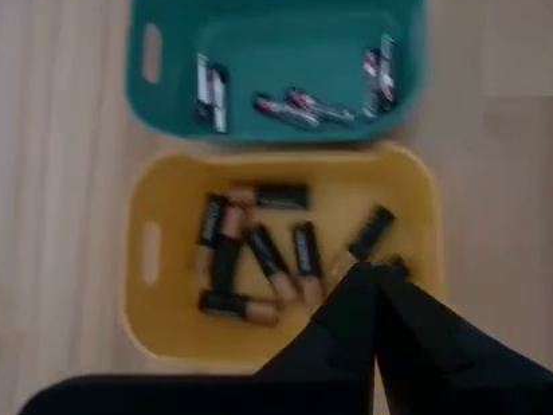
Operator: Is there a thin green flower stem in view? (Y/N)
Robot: N
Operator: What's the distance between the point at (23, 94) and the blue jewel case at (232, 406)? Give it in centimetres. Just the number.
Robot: no blue jewel case visible
Operator: How far do you reckon the point at (67, 302) is from the point at (342, 325)? Give it in centimetres. Just the number.
Robot: 27.8
Operator: Check whether the camera can see a yellow tray. (Y/N)
Robot: Y
Operator: Please tell me the depth of the point at (275, 121) as seen from the camera. Give it in centimetres. Just the number.
Robot: 27.1
Operator: Depth of the teal tray at (281, 49) from the viewer? Give it in centimetres. Just the number.
Robot: 27.6
